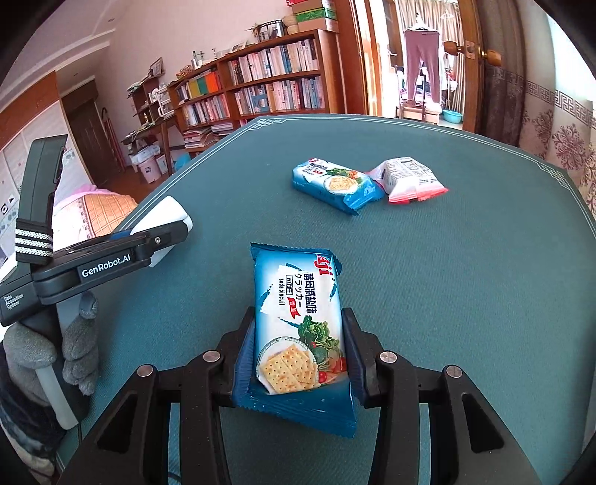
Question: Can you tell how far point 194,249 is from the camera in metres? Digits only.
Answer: 0.22

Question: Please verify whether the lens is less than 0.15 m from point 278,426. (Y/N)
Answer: Y

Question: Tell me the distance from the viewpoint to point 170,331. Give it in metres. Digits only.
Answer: 0.16

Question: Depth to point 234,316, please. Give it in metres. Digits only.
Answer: 0.16

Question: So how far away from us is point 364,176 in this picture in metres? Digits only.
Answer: 0.21

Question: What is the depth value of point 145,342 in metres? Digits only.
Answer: 0.15

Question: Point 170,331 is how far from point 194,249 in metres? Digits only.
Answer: 0.09

